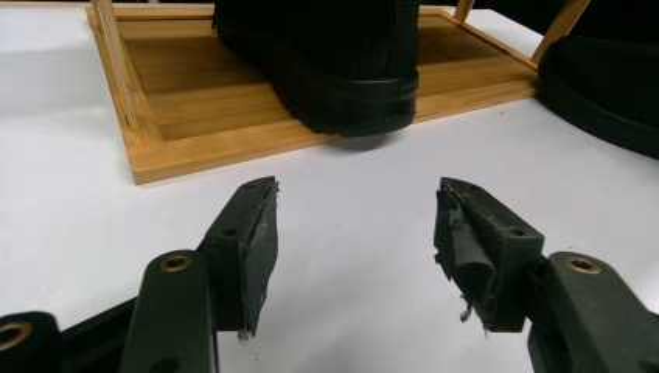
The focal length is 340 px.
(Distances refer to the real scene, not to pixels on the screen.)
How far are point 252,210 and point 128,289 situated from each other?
0.319ft

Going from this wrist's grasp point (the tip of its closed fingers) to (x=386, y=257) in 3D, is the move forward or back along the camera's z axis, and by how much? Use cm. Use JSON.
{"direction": "forward", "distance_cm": 6.6}

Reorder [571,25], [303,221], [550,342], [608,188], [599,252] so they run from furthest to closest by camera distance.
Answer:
1. [571,25]
2. [608,188]
3. [599,252]
4. [303,221]
5. [550,342]

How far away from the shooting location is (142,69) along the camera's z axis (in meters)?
0.256

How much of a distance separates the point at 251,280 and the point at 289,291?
0.085m

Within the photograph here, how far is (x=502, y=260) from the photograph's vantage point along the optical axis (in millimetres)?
72

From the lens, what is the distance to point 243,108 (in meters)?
0.243

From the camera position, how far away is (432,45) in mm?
406

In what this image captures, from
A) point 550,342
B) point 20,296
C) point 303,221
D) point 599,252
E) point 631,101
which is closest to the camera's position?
point 550,342

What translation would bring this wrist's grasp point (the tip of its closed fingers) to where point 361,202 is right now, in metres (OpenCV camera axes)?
(0.010, 0.002, 0.091)

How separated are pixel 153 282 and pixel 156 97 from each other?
20.7 centimetres

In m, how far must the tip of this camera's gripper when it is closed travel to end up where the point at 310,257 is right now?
0.067

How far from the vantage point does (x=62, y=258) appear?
146mm

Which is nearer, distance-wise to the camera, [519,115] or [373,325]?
[373,325]

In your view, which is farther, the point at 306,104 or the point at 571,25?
the point at 571,25

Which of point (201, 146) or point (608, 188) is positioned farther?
point (608, 188)

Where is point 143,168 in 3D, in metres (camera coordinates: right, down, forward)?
(-0.099, -0.010, 0.180)

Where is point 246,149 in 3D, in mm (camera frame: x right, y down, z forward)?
(-51, -22, 206)

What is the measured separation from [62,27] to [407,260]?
1.109 feet

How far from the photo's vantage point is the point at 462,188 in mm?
96

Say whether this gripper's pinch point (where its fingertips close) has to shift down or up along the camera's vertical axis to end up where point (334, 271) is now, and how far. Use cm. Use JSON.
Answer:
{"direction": "down", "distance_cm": 3.4}

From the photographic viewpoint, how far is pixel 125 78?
6.92 inches

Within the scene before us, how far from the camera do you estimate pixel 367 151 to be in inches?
9.48

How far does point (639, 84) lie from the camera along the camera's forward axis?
0.297m

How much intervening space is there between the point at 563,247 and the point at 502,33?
0.430 m

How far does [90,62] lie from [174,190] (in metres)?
0.154

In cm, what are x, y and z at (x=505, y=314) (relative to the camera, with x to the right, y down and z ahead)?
(4.0, 2.9, 7.6)
